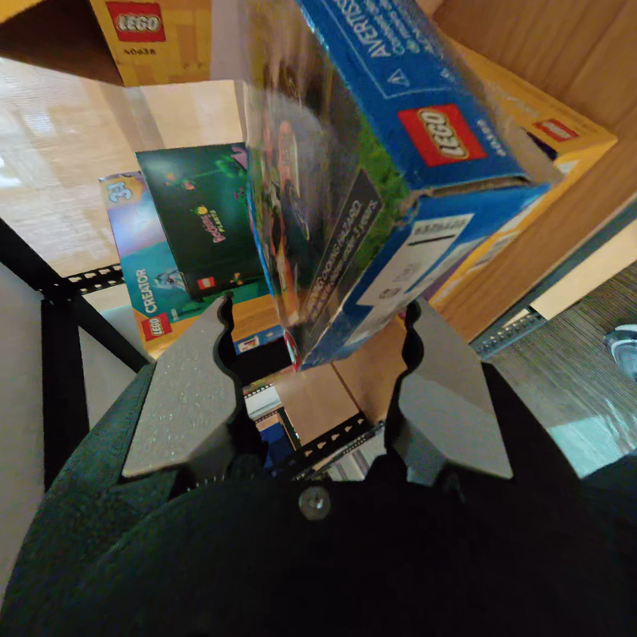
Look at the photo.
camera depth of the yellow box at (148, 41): 18.6 cm.
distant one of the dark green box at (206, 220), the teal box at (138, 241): The teal box.
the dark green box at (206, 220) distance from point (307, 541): 29.6 cm.
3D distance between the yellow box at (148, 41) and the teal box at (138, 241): 19.6 cm.
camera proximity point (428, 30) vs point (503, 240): Point (428, 30).
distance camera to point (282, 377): 133.6 cm.
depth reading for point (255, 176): 17.8 cm.
